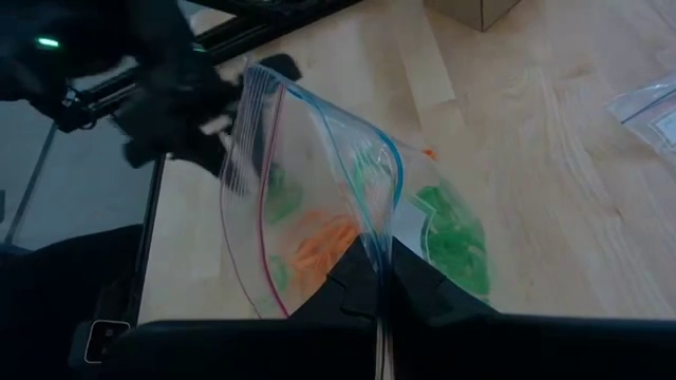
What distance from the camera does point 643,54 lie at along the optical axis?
12.34 inches

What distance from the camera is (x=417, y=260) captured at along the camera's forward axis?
0.270 feet

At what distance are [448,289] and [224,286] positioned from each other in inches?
14.11

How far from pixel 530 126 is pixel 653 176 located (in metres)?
0.101

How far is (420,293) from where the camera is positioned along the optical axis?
6.6 centimetres

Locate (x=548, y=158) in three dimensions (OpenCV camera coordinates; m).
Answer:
(0.189, -0.030, 0.307)

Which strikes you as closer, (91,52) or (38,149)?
(91,52)

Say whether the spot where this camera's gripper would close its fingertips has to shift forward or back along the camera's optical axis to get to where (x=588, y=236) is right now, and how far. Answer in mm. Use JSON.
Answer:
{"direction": "forward", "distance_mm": 160}

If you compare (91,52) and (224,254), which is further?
(224,254)

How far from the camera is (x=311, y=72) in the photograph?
477 millimetres

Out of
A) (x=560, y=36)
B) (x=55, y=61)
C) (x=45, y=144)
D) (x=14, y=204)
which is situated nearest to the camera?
(x=55, y=61)

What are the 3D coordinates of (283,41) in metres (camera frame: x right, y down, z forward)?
(-0.088, -0.234, 0.531)

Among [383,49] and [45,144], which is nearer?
[383,49]

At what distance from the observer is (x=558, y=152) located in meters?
0.306

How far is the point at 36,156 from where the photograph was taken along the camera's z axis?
2.245 meters

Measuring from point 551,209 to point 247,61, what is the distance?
1.531 feet

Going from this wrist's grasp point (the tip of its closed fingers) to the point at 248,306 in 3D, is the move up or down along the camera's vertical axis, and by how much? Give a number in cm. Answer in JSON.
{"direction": "down", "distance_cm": 10.3}

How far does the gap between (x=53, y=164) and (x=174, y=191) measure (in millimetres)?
2275

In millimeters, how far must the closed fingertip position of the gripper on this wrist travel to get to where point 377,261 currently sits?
25

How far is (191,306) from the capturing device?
0.386 meters

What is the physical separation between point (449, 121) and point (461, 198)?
0.294ft

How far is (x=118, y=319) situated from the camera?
0.393 m

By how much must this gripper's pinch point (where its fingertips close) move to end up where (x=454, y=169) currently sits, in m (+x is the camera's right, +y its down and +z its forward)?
(0.102, -0.041, 0.227)

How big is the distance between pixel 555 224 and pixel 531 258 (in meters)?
0.035

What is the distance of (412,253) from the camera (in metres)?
0.086

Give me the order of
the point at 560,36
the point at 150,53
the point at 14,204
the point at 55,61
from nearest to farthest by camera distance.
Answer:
the point at 55,61
the point at 150,53
the point at 560,36
the point at 14,204

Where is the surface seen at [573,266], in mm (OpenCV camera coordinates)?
(182, 59, 265)
